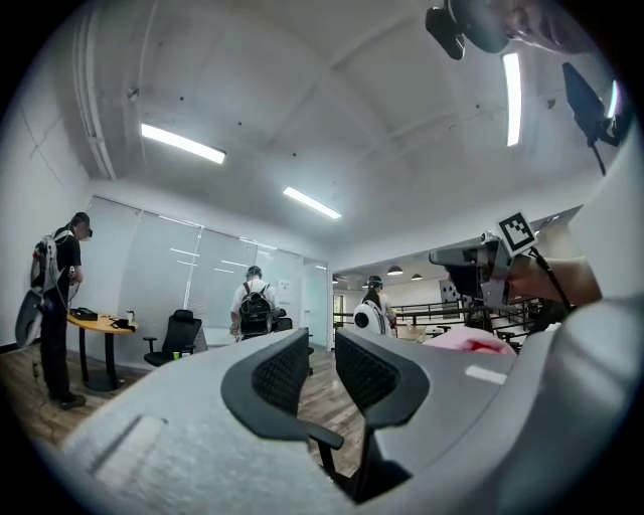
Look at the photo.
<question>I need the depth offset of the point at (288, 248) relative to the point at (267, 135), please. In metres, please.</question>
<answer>1.4</answer>
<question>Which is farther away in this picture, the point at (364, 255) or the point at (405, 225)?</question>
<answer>point at (364, 255)</answer>
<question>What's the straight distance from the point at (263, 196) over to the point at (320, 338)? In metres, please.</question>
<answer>3.9</answer>
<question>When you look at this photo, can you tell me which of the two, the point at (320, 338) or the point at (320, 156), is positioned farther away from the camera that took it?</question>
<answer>point at (320, 338)</answer>
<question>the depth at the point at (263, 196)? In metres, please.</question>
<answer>3.3</answer>
